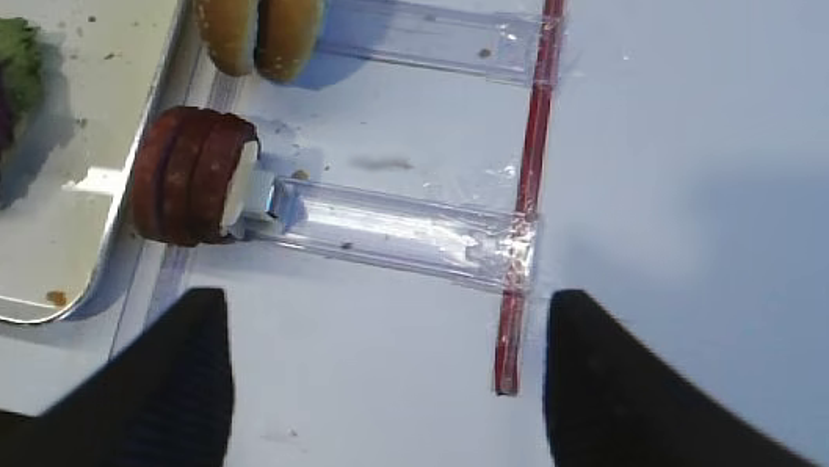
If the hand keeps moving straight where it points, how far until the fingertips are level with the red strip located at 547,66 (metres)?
Only counting the approach direction, the red strip located at 547,66 is forward of the fingertip plane by 0.288 metres.

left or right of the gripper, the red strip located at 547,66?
Aligning the TCP with the red strip located at 547,66 requires a shift to the right.

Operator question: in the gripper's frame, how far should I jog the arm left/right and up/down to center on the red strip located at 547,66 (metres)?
The sideways and vertical offset from the gripper's axis to the red strip located at 547,66 is 0.085 metres to the right and 0.040 metres down.

